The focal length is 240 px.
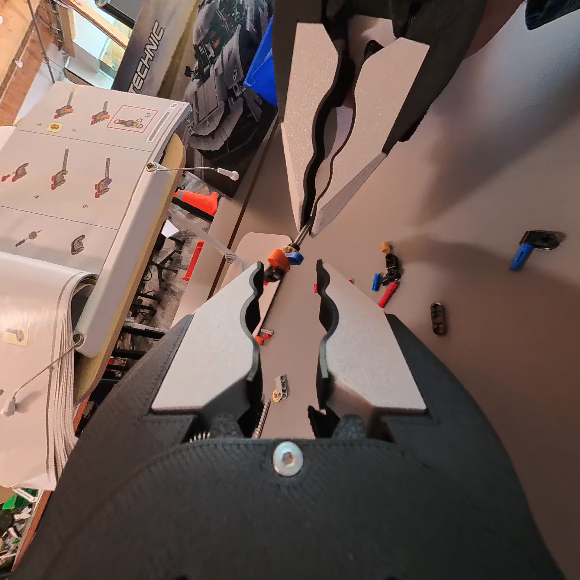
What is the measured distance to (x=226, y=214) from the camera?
57.5cm

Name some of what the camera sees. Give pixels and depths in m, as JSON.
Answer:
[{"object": "black connector", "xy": [533, 248], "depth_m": 0.146}, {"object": "open instruction booklet", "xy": [78, 175], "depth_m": 0.276}, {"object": "assembly", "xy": [284, 259], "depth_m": 0.146}]

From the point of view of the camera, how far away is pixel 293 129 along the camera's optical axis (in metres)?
0.136

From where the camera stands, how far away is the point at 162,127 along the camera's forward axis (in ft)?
0.971

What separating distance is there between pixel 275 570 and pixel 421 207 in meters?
0.237

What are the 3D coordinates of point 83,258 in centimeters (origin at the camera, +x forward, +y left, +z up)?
(25.2, 21.4, 3.3)

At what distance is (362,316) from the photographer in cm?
9.2

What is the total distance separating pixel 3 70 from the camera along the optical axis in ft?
13.916

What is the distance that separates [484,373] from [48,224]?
41.4 cm

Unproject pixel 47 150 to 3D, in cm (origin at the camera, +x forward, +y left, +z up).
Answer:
(28.7, 28.6, 16.5)

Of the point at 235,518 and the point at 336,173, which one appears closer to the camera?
the point at 235,518

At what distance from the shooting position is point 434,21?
99mm

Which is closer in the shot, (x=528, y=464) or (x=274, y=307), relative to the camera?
(x=528, y=464)

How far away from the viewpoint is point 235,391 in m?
0.068

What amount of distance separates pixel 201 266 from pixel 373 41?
1.765ft

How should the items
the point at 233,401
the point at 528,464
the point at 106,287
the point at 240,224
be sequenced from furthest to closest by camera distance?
the point at 240,224
the point at 106,287
the point at 528,464
the point at 233,401

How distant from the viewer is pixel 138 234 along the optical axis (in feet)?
0.836

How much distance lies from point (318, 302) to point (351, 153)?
16.1cm
